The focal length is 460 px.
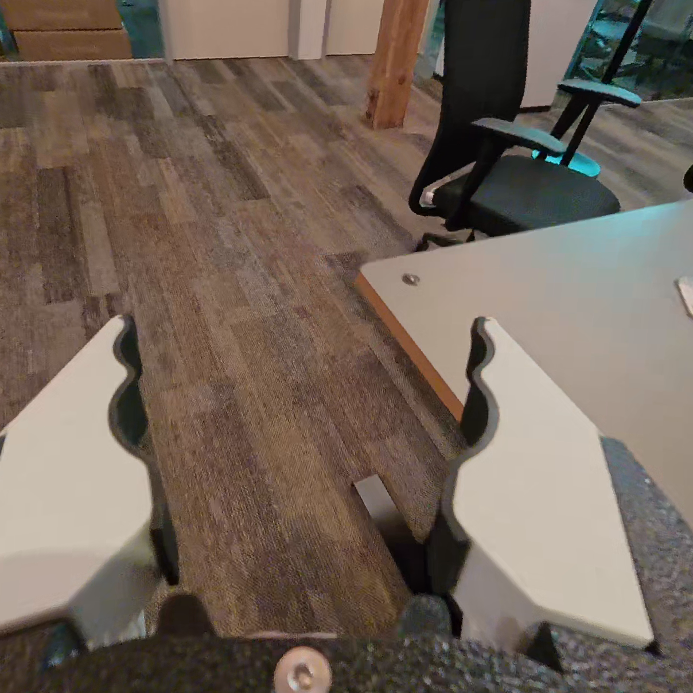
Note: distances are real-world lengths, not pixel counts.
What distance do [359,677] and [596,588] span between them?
0.036m

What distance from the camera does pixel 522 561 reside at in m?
0.068

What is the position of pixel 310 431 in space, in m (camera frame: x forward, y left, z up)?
(1.333, 0.117, -0.253)

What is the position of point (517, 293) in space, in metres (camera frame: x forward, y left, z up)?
(0.810, -0.280, 0.086)

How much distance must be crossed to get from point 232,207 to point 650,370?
5.979 ft

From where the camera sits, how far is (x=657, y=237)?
3.332 feet

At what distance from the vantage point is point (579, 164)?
2.748 metres

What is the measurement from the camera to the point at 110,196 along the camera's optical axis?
202.1 centimetres

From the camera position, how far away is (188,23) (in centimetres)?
323.5

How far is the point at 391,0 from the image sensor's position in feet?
8.221

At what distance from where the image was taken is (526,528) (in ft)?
0.239

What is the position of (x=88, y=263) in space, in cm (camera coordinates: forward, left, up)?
(169.6, 100.2, 31.5)

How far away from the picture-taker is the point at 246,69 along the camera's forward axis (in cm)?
340.3

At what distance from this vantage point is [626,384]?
695 mm
